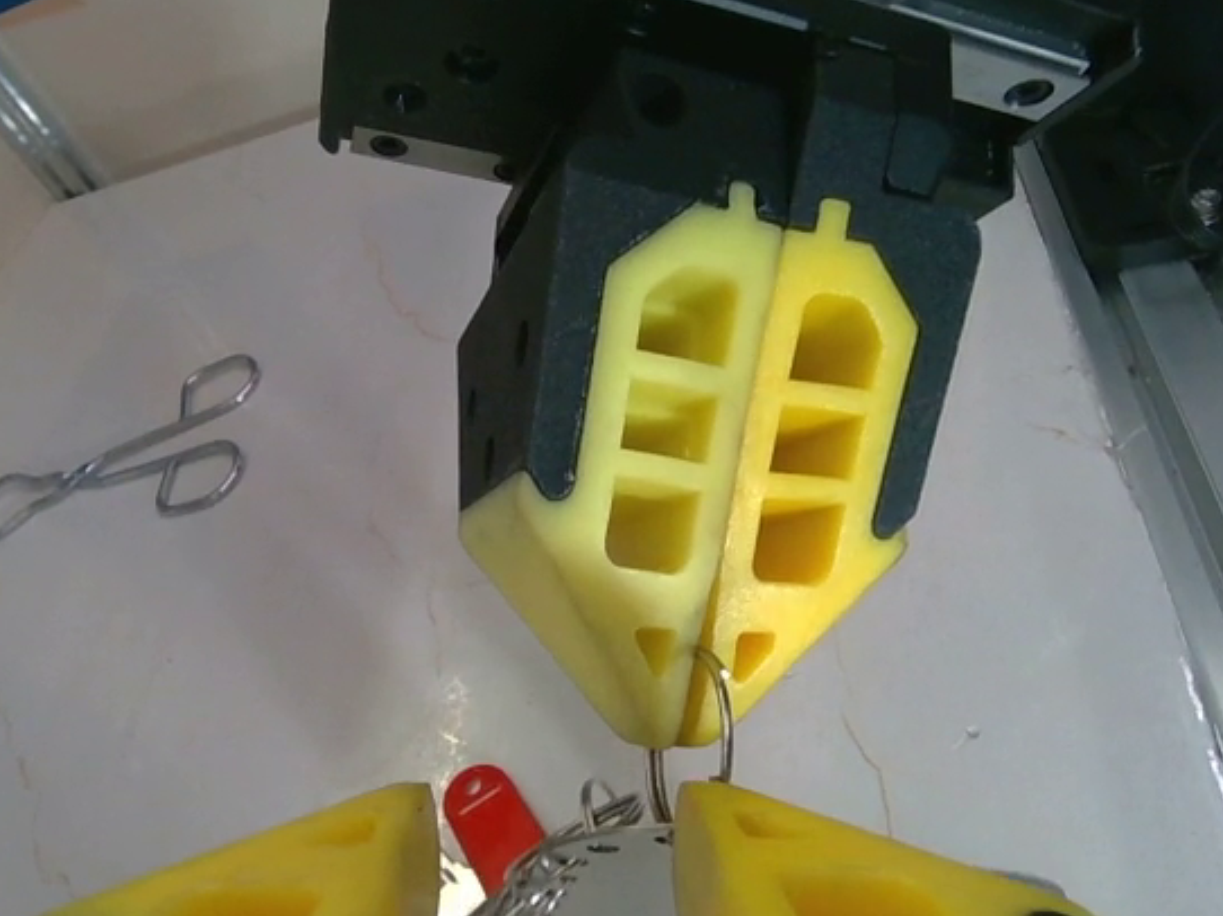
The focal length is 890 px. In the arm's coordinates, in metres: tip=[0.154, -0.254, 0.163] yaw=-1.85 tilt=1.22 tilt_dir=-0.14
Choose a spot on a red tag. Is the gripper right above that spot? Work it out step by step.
Red tag: pixel (488, 824)
Where the gripper would land: below the image
Gap right in the image ≈ -0.075 m
Gap up in the image ≈ 0.067 m
Image right, in the arm's axes = (cos(yaw), sin(yaw)) = (cos(-1.85), sin(-1.85)) = (-0.276, -0.961)
Image up, in the arm's axes = (-sin(yaw), cos(yaw)) = (0.961, -0.276)
Move = gap right × image right + gap up × image up = -0.075 × (-0.276, -0.961) + 0.067 × (0.961, -0.276) = (0.085, 0.054) m
Goal = tip + move = (0.154, -0.254) + (0.085, 0.054) = (0.239, -0.200) m
Distance to move = √(0.085² + 0.054²) = 0.101 m
Lined up (within 0.02 m)? 0.101 ≥ 0.02, so no
